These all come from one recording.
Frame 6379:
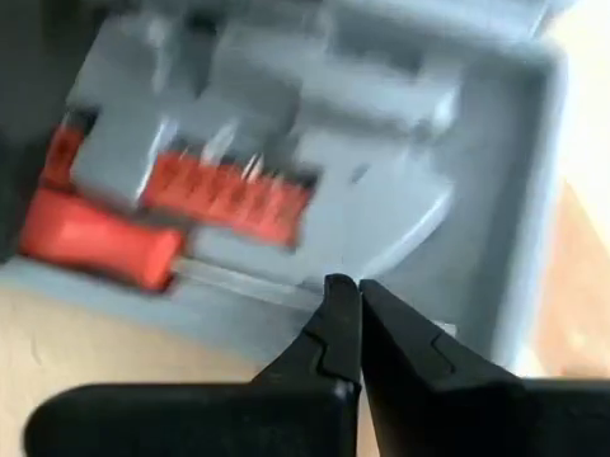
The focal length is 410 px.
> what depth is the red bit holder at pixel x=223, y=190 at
It's roughly 5.1 inches from the lens.
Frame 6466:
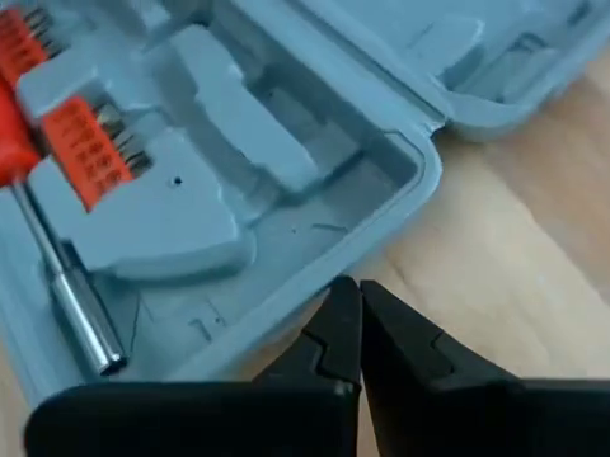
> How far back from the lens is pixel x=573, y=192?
That's 4.8 inches.
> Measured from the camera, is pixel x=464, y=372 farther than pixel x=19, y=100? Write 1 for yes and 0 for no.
0
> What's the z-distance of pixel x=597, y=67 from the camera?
About 5.2 inches from the camera.
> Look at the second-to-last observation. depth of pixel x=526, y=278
It's roughly 5.0 inches from the lens.
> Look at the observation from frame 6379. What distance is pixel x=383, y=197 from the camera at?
5.1 inches.
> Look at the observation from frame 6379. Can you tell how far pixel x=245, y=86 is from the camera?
Somewhere near 5.5 inches.
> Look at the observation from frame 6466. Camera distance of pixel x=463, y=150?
Pixel x=463, y=150 sits about 5.3 inches away.
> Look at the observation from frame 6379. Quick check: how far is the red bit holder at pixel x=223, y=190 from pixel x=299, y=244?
Close to 1.2 inches.
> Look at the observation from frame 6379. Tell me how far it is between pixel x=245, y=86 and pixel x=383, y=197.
roughly 2.3 inches
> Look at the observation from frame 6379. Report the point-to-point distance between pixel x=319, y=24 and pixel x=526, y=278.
That's roughly 4.3 inches.
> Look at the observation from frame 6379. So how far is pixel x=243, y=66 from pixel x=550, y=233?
My estimate is 4.8 inches.
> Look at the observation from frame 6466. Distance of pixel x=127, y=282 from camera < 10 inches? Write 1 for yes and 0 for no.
1
